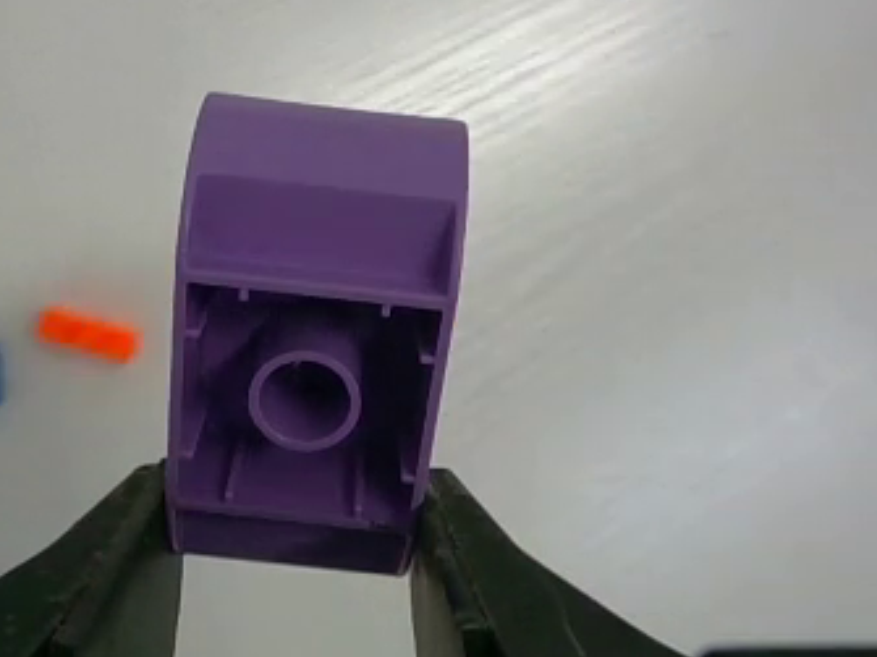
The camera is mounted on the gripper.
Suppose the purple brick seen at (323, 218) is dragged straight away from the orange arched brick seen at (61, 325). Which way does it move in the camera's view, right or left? Right.
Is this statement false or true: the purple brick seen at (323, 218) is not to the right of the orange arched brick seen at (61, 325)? False.
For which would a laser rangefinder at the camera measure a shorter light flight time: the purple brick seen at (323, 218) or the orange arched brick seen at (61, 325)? The purple brick.
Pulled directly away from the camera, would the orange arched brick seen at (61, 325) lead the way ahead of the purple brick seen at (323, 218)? Yes.
